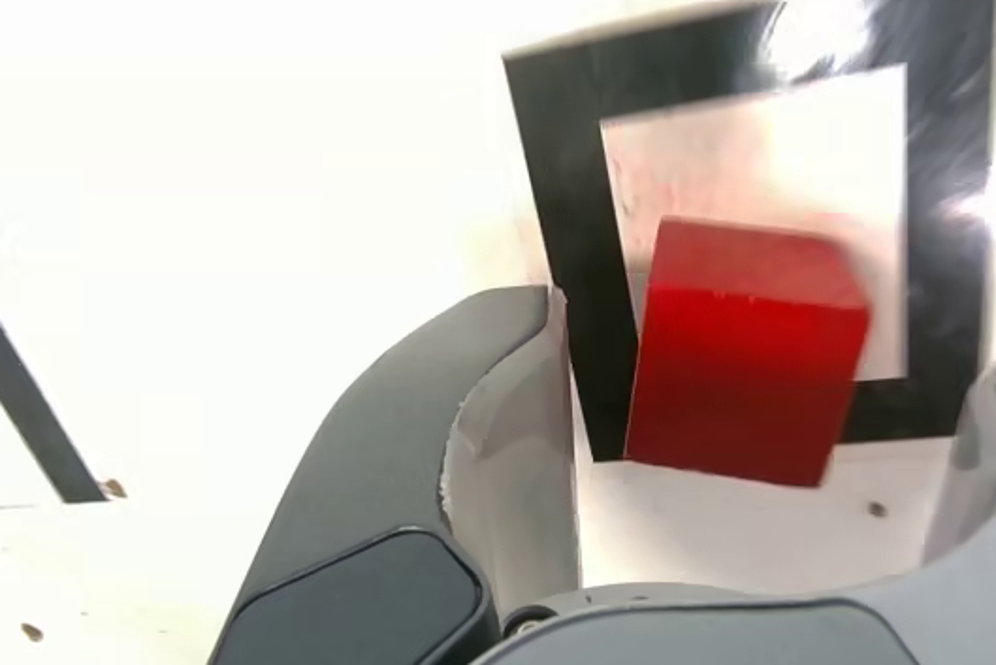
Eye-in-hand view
Is the small solid red cube more than 87 mm wide, edge to edge? Answer yes or no. -> No.
distance camera the small solid red cube -> 137 mm.
